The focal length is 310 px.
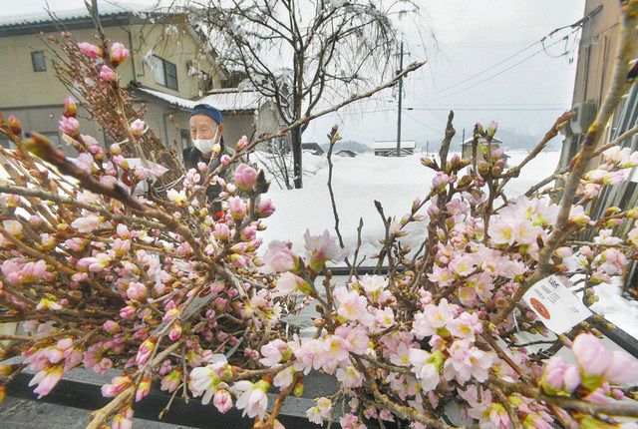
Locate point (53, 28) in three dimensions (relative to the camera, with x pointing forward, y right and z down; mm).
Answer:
(10172, -8582, -6006)

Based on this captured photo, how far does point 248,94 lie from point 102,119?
10.7ft

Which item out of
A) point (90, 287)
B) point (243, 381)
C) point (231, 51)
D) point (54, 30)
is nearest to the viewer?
point (243, 381)

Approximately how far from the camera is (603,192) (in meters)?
2.37

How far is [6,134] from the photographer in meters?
0.69

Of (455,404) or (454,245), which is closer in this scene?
(455,404)

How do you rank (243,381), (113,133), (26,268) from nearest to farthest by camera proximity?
1. (243,381)
2. (26,268)
3. (113,133)

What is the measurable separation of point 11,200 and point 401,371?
0.86 metres

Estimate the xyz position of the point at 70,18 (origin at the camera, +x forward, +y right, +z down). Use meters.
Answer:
(9.88, -7.81, -6.15)

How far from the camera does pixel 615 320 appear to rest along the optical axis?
5.36 ft

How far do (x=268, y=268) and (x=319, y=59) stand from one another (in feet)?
16.9

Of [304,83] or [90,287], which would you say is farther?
[304,83]

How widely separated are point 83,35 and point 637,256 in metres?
14.0

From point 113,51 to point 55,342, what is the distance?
25.5 inches

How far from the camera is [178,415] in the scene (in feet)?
2.41

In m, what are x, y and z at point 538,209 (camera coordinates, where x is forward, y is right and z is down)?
(0.53, 0.37, -0.01)

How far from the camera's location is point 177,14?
456 centimetres

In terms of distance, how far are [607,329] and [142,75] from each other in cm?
1239

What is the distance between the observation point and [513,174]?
0.70 meters

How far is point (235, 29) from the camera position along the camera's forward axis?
4.64 metres

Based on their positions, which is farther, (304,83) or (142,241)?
(304,83)

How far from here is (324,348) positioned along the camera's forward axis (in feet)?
1.51

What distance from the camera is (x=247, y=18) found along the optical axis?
4.70 m
